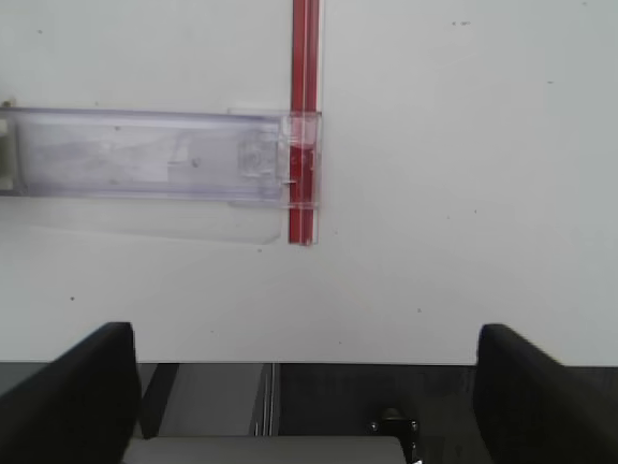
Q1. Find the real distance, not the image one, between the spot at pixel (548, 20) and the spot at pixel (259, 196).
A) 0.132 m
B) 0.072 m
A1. A) 0.132 m

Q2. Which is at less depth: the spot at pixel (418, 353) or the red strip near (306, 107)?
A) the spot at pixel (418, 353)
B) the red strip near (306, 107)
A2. B) the red strip near (306, 107)

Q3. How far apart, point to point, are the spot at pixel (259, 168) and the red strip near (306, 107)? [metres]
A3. 0.031 m

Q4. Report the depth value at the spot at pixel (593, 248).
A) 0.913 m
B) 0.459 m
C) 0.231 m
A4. C) 0.231 m

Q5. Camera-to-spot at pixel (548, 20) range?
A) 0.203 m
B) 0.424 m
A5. A) 0.203 m

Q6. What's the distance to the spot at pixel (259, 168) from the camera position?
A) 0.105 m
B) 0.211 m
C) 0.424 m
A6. B) 0.211 m

